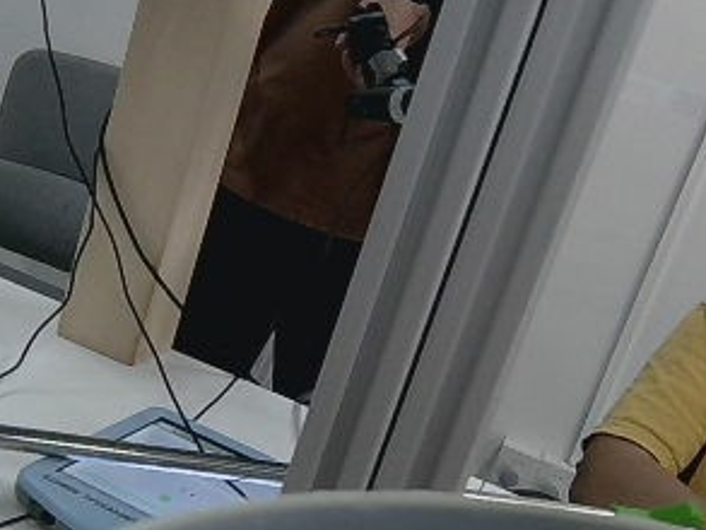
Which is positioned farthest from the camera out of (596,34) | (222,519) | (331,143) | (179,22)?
(331,143)

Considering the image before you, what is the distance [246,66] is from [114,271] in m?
0.244

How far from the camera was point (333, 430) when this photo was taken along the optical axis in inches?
15.65

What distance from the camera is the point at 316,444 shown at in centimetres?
40.0

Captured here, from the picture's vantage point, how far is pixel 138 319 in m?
1.124

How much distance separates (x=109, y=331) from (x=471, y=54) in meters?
0.828

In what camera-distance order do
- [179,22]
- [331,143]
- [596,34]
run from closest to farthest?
1. [596,34]
2. [179,22]
3. [331,143]

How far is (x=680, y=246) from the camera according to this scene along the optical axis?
224.6 centimetres

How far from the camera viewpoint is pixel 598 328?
2316mm

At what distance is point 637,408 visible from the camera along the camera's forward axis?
120.8 centimetres

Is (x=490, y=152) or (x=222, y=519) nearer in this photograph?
(x=222, y=519)

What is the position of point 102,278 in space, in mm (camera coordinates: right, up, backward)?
(-254, -13, -1122)

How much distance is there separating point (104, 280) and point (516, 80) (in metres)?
0.820

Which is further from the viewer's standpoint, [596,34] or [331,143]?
[331,143]

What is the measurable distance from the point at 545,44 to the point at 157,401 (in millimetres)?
779

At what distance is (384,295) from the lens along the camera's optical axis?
38.5 cm

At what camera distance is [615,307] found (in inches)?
90.55

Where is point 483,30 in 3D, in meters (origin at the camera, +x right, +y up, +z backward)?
(0.041, 0.075, -0.364)

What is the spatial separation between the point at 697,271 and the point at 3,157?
57.05 inches

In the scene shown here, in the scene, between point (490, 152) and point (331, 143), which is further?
point (331, 143)

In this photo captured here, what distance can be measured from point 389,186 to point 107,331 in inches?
31.51

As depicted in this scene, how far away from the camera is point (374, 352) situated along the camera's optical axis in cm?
38.9

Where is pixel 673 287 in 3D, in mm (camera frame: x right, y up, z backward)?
(641, -47, -2263)
